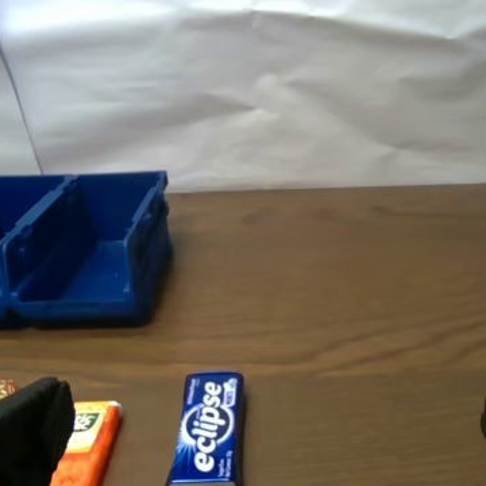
Input: Quick check: the orange box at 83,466 or the blue pack at 208,458, which is closer to the claw?
Output: the blue pack
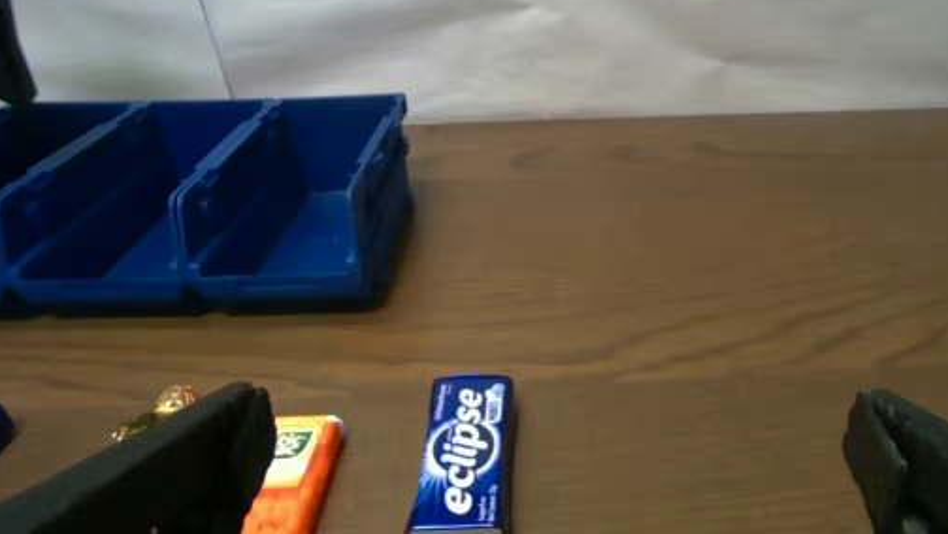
Input: Quick check: the blue pack at 462,502 or the orange box at 287,508, which is closer to the claw?
Output: the blue pack
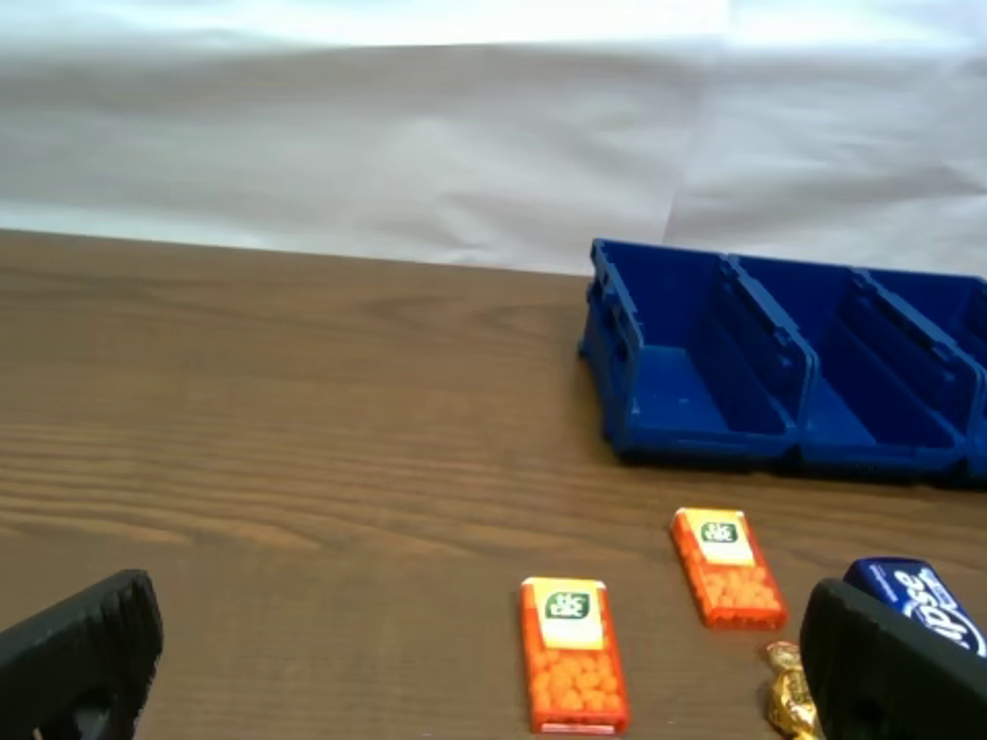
Input: Quick check: the orange pack at 570,644 or the gold-wrapped candy at 784,697, which is closer to the claw?
Output: the orange pack
